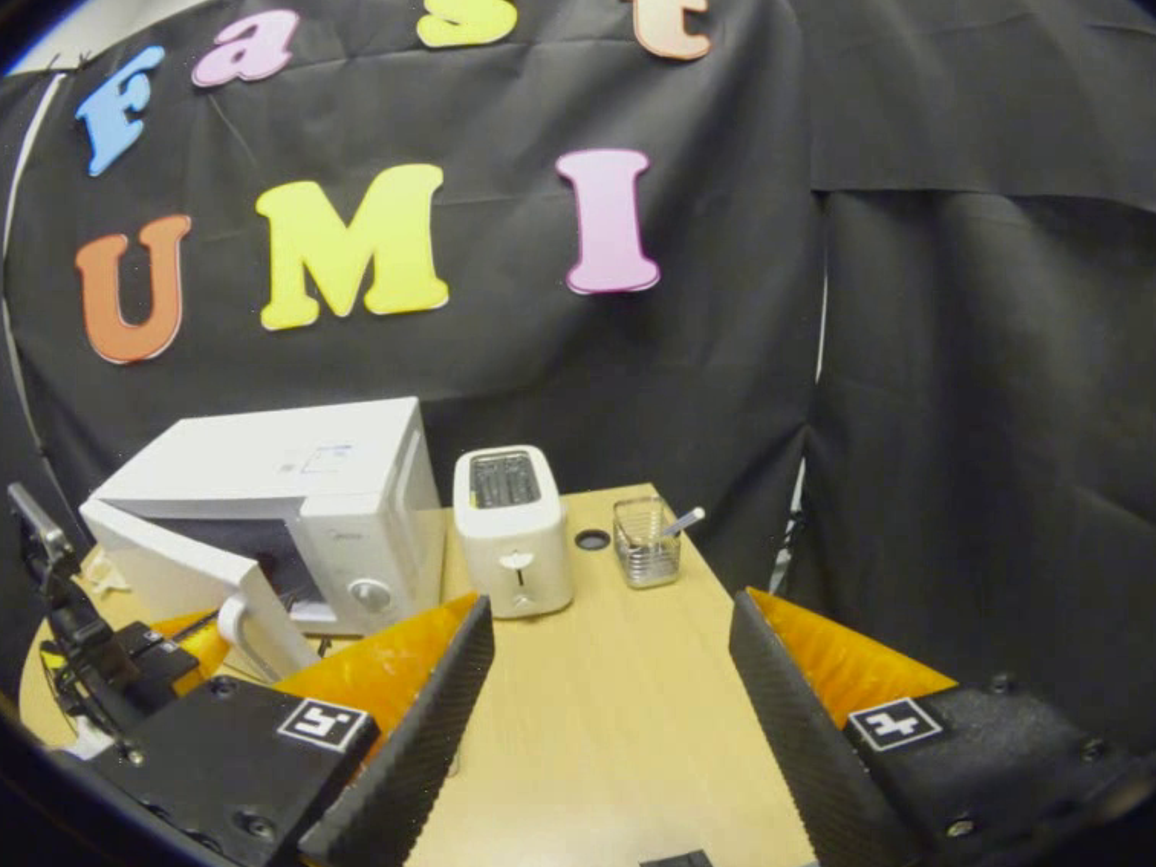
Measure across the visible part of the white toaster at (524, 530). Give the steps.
True size ≈ 11.8 cm
Edges: (458, 539), (563, 526)
Size in pixels = √((563 - 458)² + (539 - 526)²) = 106 px
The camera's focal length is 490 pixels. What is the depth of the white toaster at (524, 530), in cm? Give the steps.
Depth = focal length × true size / size in pixels = 490 × 11.8 / 106 = 54.5 cm
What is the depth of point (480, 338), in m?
0.837
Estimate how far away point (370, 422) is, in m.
0.579
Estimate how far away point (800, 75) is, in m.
0.719
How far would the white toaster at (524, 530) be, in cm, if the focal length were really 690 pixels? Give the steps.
Depth = focal length × true size / size in pixels = 690 × 11.8 / 106 = 76.8 cm
